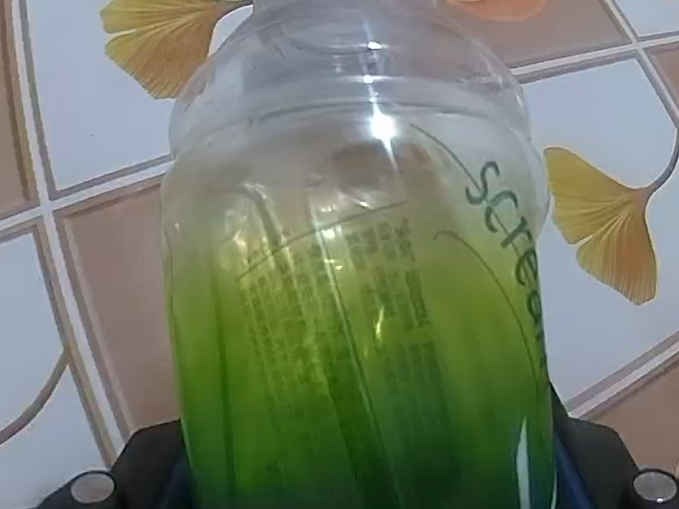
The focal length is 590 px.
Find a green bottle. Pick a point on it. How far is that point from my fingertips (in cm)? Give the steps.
Where the fingertips would meet: pixel (374, 385), depth ≈ 13.1 cm
Green bottle: pixel (354, 211), depth ≈ 7.3 cm
Ahead = object depth - fingertip depth = 7.3 - 13.1 = -5.8 cm
Right of the fingertips ≈ -0.2 cm
Down from the fingertips ≈ -3.7 cm
Total distance = √(ahead² + right² + down²) = √((-5.8)² + (-0.2)² + (-3.7)²) = 6.9 cm
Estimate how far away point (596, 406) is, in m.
0.146
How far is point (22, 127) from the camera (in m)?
0.133
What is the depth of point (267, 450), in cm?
6.8
